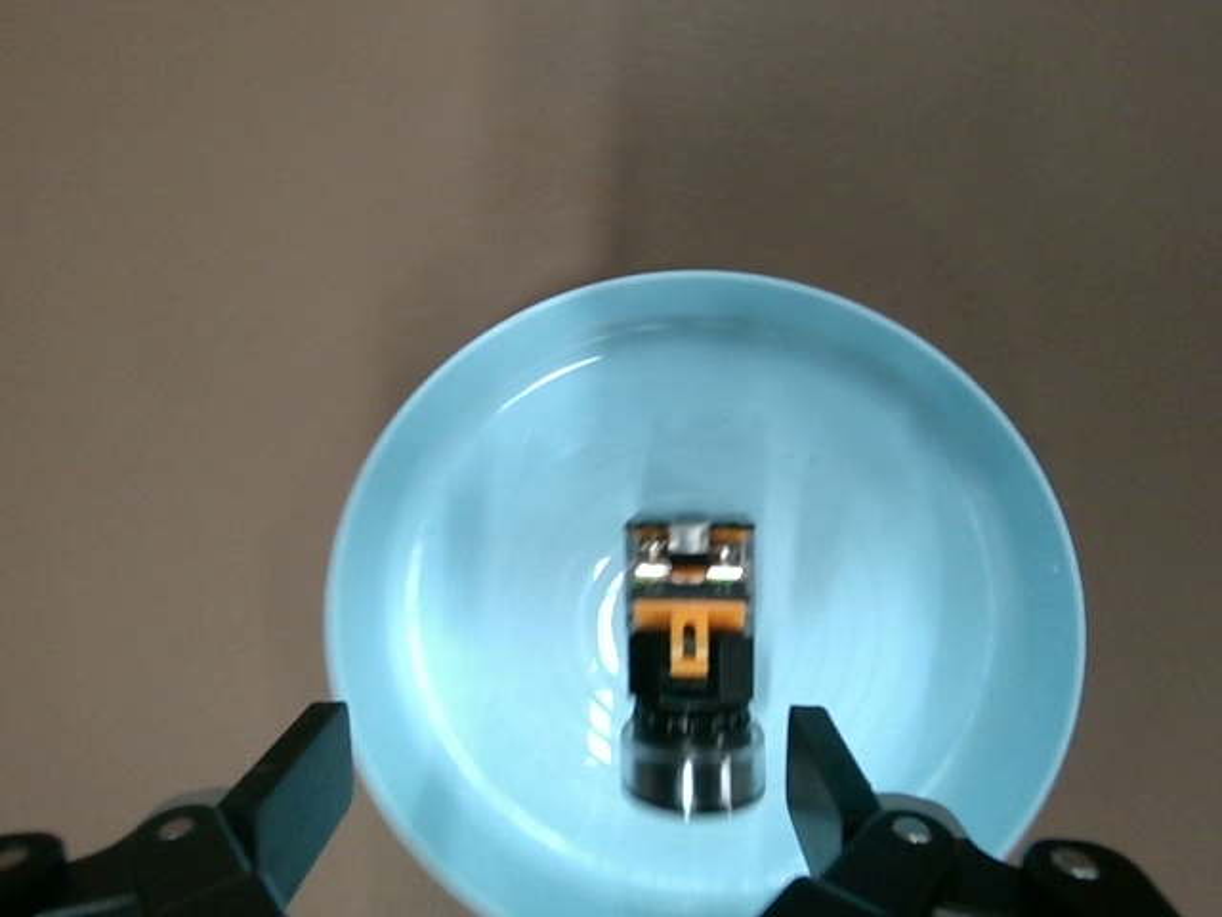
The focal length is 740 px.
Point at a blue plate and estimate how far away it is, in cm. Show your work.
Location: (919, 610)
Opposite edges: (329, 594), (1079, 594)
Apparent span = 1079 - 329 = 750 px
Real span: about 18.4 cm
Depth = focal length * real span / apparent span = 740 * 18.4 / 750 = 18.2 cm
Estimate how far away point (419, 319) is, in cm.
19.4
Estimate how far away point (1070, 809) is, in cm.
19.6
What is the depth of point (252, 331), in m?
0.200
